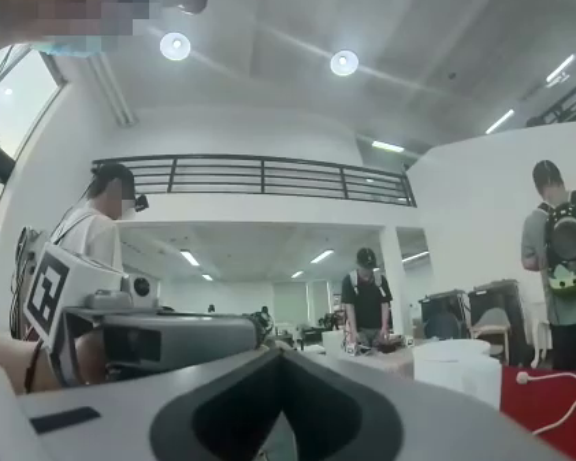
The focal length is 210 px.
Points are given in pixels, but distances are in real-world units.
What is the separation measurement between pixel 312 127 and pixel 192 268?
3.483 m

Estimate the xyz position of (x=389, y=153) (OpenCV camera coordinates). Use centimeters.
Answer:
(206.7, -161.3, 393.0)

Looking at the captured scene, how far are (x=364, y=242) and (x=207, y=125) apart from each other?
3.255 m

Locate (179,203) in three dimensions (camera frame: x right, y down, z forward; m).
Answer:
(-1.345, -0.358, 2.431)

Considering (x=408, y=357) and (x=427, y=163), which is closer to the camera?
(x=408, y=357)

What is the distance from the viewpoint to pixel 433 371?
0.751 feet

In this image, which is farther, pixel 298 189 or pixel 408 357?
pixel 298 189

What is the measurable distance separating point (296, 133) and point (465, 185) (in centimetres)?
254.4

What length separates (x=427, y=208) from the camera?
9.190ft

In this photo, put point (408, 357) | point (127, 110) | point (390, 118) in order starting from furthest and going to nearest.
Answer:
point (390, 118) > point (127, 110) > point (408, 357)

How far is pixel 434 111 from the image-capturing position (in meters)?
3.449

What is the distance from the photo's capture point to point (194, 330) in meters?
0.095

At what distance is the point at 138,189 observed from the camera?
242.4 cm

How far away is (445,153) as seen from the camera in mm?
2459

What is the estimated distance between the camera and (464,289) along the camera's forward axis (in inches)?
80.15

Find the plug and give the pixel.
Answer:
[526, 379]

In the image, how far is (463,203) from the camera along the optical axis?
218.1 cm

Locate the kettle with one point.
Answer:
[459,368]

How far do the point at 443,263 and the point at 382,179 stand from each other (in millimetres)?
1649
